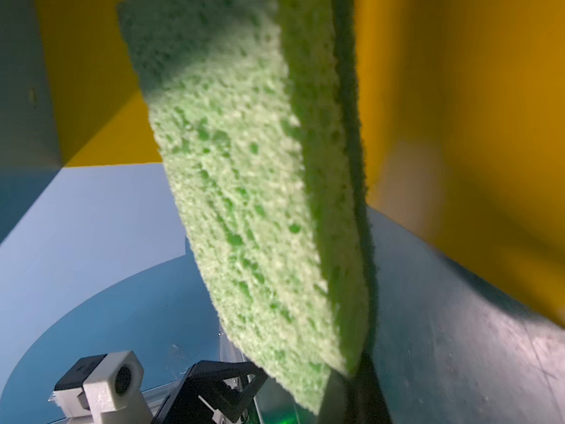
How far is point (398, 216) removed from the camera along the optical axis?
5.42 inches

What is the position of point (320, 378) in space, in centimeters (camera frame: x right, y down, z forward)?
(1.1, 4.3, 9.4)

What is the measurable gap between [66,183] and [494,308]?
614 millimetres

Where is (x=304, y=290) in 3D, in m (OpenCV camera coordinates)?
(0.006, 0.018, 0.085)

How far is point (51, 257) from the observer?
2.060ft

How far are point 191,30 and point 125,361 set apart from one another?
11.05 inches

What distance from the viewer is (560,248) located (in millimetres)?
73

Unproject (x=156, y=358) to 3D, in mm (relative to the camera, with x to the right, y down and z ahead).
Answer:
(-260, 294, 809)

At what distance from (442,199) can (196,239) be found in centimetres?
8.7

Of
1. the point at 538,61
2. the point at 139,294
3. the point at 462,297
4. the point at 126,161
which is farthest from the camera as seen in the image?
the point at 139,294

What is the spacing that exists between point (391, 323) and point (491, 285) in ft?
0.22

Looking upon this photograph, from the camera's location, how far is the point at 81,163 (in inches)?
7.65

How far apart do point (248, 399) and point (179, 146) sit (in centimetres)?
31.0

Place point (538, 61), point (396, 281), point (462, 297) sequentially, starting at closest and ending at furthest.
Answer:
point (538, 61)
point (462, 297)
point (396, 281)

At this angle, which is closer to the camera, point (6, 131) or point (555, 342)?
point (555, 342)

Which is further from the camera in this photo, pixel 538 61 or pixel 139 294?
pixel 139 294

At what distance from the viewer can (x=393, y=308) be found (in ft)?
0.51

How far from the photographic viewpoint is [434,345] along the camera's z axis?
0.13 m

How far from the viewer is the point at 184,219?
120 mm

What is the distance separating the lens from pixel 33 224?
59.0 cm

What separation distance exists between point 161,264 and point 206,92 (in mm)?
660

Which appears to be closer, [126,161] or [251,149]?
[251,149]

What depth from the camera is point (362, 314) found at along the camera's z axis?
8.8 centimetres
